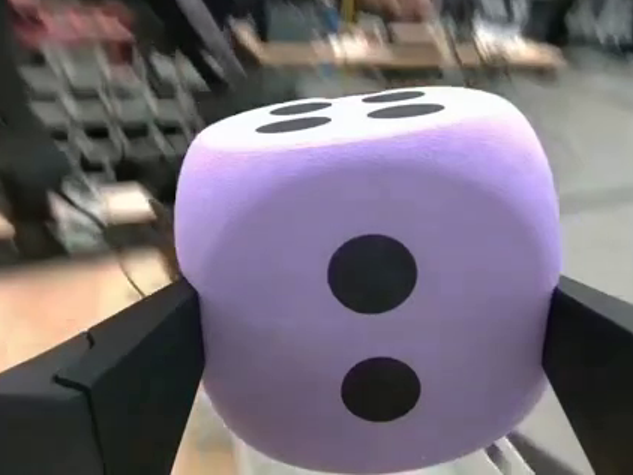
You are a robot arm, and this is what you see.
| the purple die at column 368, row 213 up/down from approach axis (gripper frame) | up 0.024 m |
| lateral move to align with the purple die at column 368, row 213 | left 0.002 m |
